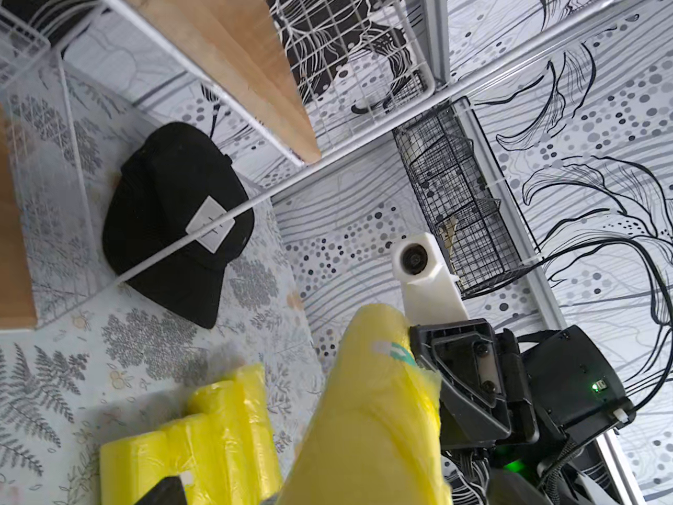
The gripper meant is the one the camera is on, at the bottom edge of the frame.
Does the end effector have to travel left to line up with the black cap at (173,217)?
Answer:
yes
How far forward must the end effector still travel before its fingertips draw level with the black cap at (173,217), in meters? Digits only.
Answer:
0.322
